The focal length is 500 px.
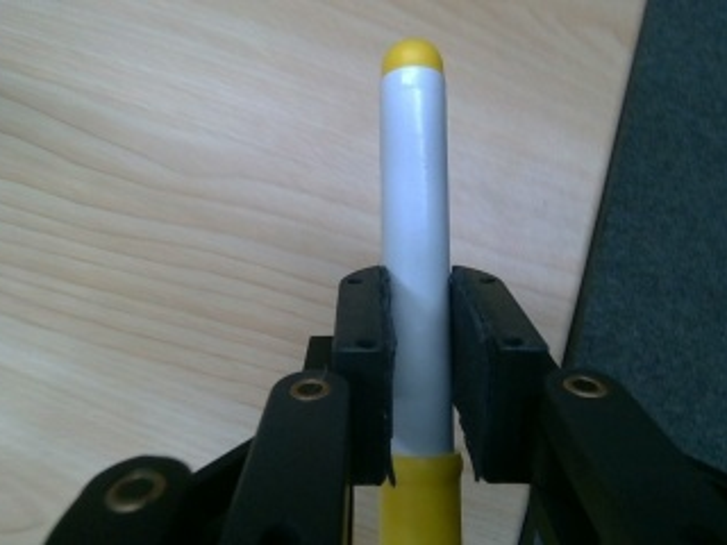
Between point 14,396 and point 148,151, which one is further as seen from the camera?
point 148,151

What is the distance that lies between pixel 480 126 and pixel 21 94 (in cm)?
17.5

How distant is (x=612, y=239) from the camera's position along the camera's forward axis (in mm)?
842

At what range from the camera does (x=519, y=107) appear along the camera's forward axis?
0.619 ft

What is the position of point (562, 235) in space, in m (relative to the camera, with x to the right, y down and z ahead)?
(0.071, -0.013, 0.175)

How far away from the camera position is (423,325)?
0.335 ft

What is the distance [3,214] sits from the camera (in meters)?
0.177

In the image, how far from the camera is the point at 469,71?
193mm

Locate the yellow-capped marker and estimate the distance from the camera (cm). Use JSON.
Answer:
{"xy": [414, 228], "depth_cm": 10.6}

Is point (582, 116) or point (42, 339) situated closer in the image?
point (42, 339)

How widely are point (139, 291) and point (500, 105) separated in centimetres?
14.9

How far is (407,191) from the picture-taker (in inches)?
4.21

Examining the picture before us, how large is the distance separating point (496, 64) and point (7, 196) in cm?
18.9

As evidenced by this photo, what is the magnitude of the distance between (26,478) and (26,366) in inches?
1.37

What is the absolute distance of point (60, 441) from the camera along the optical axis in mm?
158

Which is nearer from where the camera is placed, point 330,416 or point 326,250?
point 330,416

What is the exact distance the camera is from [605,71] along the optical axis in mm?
193

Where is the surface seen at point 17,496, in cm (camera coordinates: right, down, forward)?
(-10.7, 6.9, 15.4)
